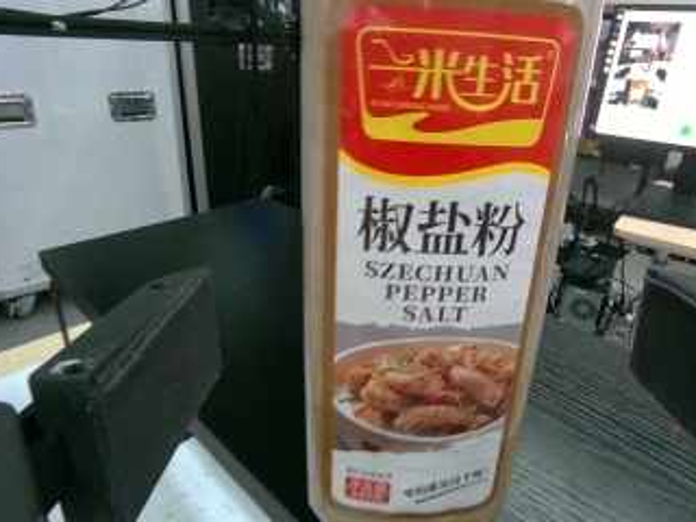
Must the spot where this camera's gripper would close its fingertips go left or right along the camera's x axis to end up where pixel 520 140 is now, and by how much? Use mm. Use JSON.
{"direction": "right", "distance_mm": 24}

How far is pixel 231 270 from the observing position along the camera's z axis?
1.109 feet

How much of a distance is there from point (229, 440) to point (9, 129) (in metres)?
1.826

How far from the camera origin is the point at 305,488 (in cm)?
17.8

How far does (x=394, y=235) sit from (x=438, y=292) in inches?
0.75

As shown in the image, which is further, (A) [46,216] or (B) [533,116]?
(A) [46,216]

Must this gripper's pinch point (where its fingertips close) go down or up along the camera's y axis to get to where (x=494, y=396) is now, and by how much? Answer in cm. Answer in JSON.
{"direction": "down", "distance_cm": 3.3}

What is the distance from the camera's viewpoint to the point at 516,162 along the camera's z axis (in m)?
0.109

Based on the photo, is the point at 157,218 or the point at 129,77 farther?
the point at 157,218

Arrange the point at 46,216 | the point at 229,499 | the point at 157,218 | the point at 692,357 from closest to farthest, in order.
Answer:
1. the point at 692,357
2. the point at 229,499
3. the point at 46,216
4. the point at 157,218

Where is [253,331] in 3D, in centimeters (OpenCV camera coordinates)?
(-5.2, 4.0, 26.9)

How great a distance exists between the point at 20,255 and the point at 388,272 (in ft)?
6.561

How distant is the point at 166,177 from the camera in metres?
1.977

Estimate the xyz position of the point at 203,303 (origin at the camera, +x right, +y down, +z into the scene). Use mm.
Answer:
(-27, 8, 92)

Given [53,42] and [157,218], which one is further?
[157,218]

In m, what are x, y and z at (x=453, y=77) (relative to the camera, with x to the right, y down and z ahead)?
(0.023, -0.040, 0.102)

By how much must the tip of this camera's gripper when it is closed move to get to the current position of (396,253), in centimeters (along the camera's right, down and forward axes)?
(-0.4, -0.8, 0.5)

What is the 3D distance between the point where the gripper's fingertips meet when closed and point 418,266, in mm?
8

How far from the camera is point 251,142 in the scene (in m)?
2.087

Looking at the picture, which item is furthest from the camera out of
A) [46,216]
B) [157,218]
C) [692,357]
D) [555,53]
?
[157,218]

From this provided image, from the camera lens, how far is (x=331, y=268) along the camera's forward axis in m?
0.122

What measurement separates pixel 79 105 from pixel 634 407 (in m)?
1.933

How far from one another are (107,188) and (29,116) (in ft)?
1.093

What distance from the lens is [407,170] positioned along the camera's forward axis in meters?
0.110

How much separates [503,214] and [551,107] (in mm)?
27

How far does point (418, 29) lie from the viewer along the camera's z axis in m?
0.099

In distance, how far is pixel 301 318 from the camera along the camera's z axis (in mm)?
285
